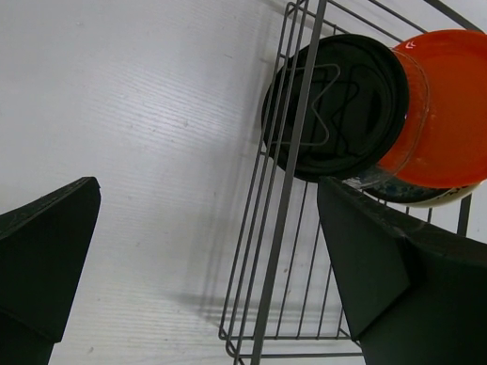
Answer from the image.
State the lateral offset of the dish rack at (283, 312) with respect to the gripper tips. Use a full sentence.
In the left-right direction, the dish rack at (283, 312) is displaced from the claw by 8.0 centimeters right.
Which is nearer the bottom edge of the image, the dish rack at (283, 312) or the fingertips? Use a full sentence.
The dish rack at (283, 312) is closer to the bottom edge than the fingertips.
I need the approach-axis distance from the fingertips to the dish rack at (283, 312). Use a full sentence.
Looking down the gripper's axis, the fingertips are behind the dish rack at (283, 312) by 3.5 centimeters.
